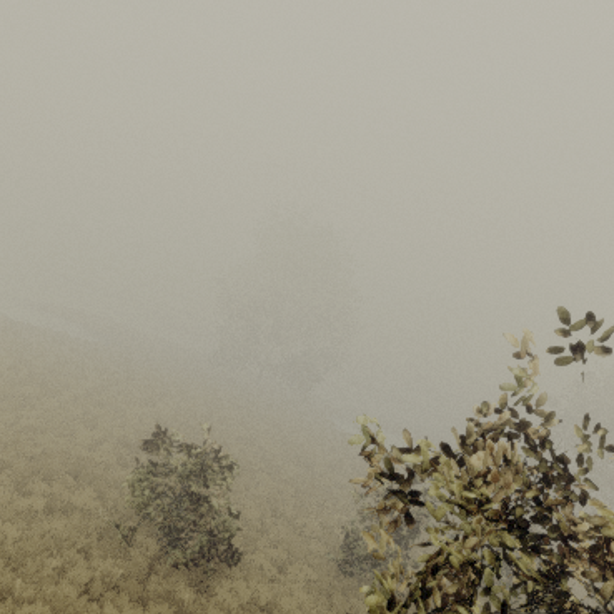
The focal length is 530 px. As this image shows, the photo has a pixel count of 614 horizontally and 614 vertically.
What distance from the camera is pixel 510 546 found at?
3.42 meters

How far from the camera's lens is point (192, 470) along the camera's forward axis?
40.9 feet

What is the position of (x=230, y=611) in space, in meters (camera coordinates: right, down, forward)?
(-1.62, 6.44, 11.23)

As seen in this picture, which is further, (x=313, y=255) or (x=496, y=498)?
(x=313, y=255)

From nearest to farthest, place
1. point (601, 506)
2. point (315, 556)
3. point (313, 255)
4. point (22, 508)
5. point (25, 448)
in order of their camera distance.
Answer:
point (601, 506) → point (22, 508) → point (25, 448) → point (315, 556) → point (313, 255)

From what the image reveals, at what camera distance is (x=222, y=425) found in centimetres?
2944

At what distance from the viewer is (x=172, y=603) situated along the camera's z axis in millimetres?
9939

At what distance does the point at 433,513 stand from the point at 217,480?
10.0 metres

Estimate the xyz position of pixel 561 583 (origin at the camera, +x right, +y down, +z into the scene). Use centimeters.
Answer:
(212, 231, 444)

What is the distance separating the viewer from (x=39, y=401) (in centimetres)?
1982

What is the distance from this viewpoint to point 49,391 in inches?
868

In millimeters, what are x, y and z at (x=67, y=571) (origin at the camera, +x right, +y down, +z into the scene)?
(-4729, 5236, 10505)

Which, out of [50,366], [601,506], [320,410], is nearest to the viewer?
[601,506]

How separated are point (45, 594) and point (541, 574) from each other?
8.86 m

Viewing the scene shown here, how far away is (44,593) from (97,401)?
48.0 feet

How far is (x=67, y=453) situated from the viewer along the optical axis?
15453mm

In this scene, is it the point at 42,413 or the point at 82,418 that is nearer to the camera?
the point at 42,413

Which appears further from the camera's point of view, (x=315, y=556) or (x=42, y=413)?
(x=42, y=413)

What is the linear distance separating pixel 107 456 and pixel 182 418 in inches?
372
